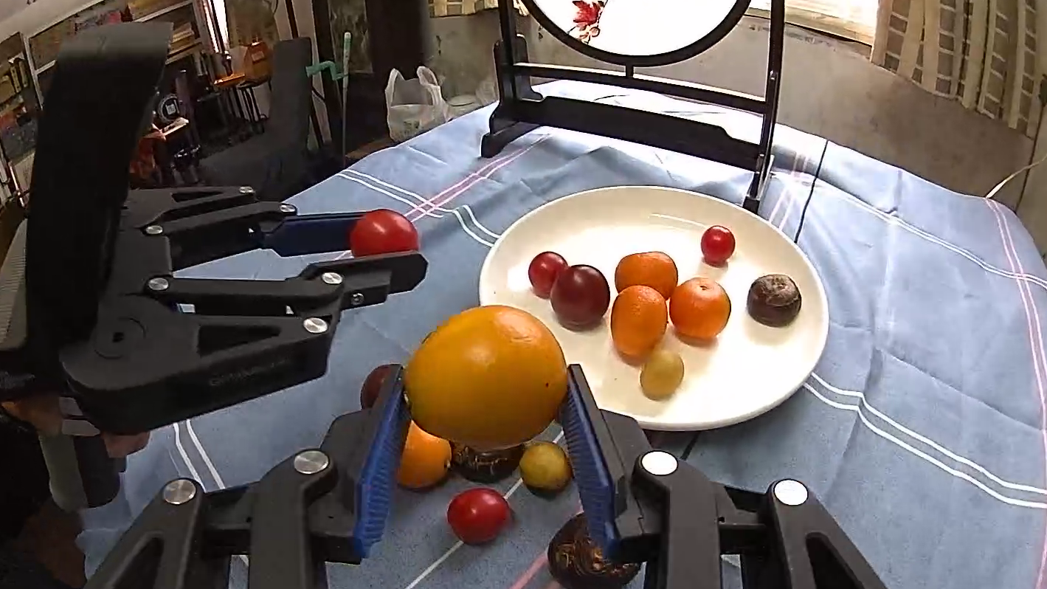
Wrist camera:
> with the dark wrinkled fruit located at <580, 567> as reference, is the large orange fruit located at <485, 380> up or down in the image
up
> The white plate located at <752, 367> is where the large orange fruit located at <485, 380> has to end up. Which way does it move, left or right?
right
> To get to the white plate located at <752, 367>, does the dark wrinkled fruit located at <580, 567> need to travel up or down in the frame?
up
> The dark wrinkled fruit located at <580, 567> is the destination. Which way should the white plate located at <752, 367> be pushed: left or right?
left
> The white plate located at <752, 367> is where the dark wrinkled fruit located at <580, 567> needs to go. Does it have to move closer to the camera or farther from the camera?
farther
